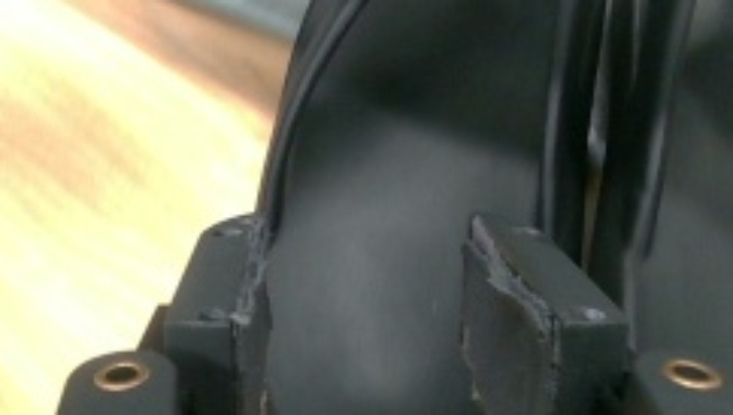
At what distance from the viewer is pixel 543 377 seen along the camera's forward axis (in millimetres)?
78

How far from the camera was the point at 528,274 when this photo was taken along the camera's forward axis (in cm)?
8.7

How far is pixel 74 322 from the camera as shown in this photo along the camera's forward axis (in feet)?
0.728

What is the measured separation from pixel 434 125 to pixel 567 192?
0.047m

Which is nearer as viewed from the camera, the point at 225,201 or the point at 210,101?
the point at 225,201

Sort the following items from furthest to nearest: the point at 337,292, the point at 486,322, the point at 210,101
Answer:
the point at 210,101 → the point at 337,292 → the point at 486,322

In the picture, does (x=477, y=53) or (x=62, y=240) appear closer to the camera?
(x=477, y=53)

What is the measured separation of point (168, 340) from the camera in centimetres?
7.1

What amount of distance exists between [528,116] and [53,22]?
0.279 metres

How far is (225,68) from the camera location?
303mm

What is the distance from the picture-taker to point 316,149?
0.711 ft

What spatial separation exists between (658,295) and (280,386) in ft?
0.312

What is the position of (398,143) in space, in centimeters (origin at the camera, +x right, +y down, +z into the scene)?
(1.0, -2.0, 21.4)

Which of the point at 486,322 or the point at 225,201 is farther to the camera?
the point at 225,201

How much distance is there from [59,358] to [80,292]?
27 mm

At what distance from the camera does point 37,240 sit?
0.822ft

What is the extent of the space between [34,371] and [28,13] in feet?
0.801

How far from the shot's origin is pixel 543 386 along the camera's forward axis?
0.078 m

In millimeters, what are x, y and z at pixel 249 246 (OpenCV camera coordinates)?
(-16, 6, 91)

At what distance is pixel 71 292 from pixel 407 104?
5.42 inches

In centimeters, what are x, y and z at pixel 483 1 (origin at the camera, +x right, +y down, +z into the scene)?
(4.0, -7.2, 23.8)

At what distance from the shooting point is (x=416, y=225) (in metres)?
0.195

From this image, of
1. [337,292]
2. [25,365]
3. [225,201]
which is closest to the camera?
[337,292]
